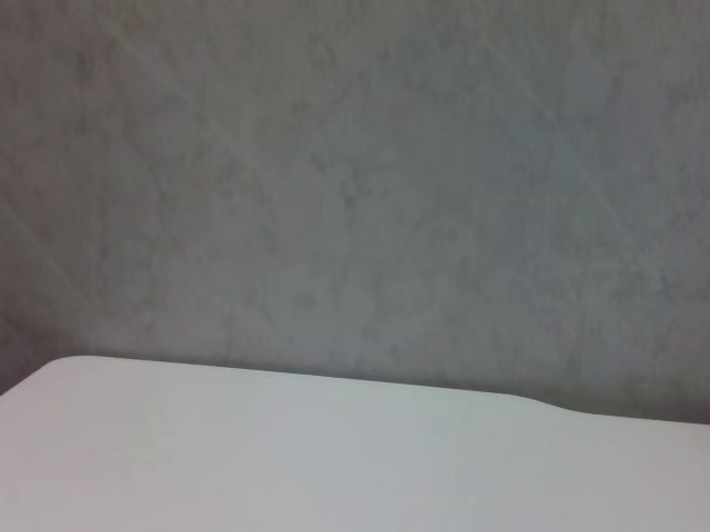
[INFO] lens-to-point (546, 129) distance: 487 mm
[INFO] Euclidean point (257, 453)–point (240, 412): 59 mm
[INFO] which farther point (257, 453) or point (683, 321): point (683, 321)
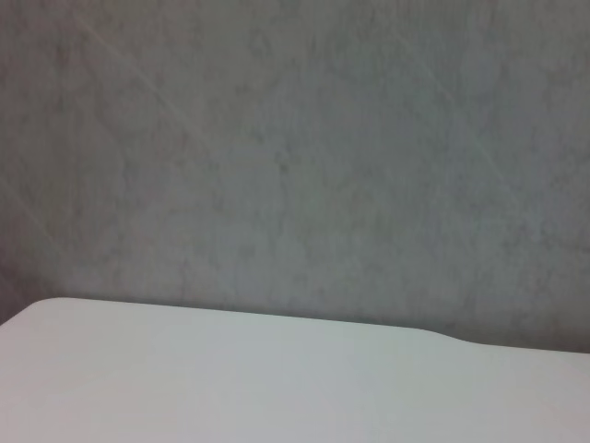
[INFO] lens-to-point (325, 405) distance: 418 mm
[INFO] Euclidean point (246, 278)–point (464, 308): 212 mm
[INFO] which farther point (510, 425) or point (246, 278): point (246, 278)
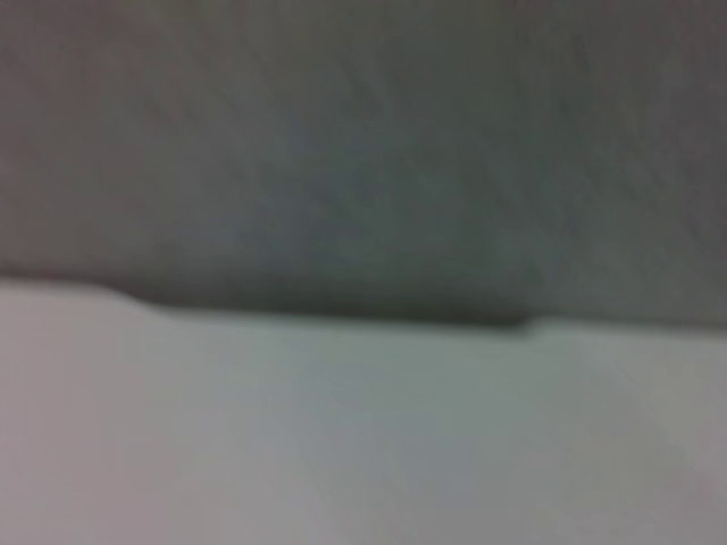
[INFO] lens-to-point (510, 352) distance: 604 mm
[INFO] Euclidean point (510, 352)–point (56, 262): 370 mm
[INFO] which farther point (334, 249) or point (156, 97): point (334, 249)
